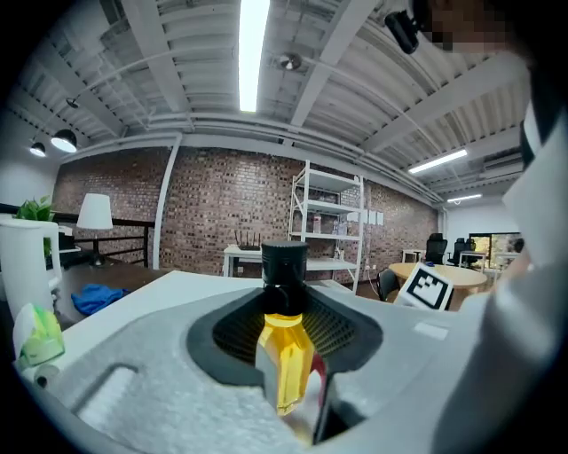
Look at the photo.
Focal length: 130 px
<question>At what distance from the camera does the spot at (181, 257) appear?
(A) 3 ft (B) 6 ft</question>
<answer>(B)</answer>
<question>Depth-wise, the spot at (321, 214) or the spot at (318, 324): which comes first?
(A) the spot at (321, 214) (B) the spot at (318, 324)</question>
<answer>(B)</answer>
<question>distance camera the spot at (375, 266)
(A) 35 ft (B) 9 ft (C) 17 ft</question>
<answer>(B)</answer>
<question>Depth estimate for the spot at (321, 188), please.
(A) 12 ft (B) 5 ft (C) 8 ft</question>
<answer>(C)</answer>
